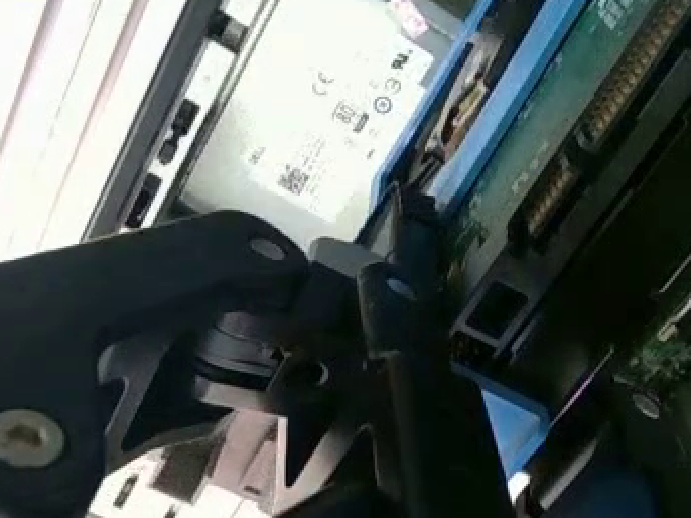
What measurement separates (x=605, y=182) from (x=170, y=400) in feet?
0.216

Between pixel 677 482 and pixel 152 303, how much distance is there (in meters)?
0.068

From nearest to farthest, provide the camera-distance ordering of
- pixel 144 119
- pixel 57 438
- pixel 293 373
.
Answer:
pixel 57 438, pixel 293 373, pixel 144 119

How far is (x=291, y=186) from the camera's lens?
32.2cm

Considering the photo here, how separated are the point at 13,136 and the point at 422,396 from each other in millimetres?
468

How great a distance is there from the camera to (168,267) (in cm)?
9.9

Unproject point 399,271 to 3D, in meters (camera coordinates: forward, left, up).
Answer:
(0.125, -0.009, -0.002)

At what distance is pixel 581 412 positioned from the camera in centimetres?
12.4

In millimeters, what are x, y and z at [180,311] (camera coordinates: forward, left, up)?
(95, 19, -6)

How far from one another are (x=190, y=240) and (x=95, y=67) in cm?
40.4

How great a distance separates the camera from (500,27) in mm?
173

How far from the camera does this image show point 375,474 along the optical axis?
0.085m

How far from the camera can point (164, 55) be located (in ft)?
0.947

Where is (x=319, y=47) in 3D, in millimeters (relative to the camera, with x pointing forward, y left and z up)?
(295, 9, 75)

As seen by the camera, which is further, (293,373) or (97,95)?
(97,95)

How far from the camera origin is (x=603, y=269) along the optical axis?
0.114m

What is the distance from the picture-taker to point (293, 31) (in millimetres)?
293

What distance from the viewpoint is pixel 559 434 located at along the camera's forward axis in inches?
4.93

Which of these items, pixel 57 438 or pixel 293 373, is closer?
pixel 57 438

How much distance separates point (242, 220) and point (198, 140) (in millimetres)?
206

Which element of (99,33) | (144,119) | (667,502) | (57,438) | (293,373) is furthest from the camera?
(99,33)

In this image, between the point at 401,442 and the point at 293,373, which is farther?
the point at 293,373

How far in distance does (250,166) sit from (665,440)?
233 millimetres
